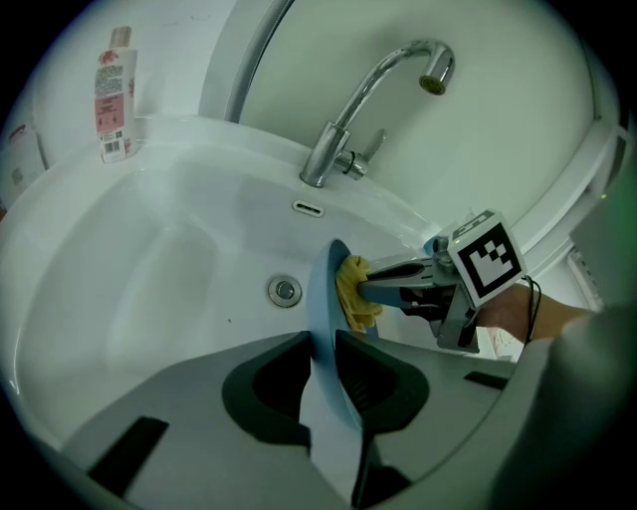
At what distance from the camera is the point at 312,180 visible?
24.6 cm

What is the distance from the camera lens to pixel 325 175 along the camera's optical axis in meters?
0.247

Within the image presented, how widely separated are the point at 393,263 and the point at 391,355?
337 millimetres

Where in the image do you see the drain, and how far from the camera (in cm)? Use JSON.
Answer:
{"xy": [285, 290], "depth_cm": 26.5}

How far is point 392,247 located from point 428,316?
20.7cm

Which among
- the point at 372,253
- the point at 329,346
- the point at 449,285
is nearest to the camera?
the point at 329,346

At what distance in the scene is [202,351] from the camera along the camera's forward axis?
160mm

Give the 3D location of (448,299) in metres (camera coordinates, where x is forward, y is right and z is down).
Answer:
(0.130, 0.136, 0.045)

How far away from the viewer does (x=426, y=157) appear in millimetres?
382

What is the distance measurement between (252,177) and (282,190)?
49 millimetres

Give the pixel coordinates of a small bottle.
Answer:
[111,95]

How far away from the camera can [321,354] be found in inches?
3.78

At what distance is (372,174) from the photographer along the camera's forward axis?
411mm

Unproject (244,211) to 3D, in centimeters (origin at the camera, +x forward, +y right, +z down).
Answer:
(22.6, -12.6, -7.4)

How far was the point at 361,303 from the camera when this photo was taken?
0.203m

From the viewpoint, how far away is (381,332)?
29.1cm

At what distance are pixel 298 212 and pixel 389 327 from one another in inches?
12.04

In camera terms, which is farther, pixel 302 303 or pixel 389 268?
pixel 302 303

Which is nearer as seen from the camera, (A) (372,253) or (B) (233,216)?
(B) (233,216)
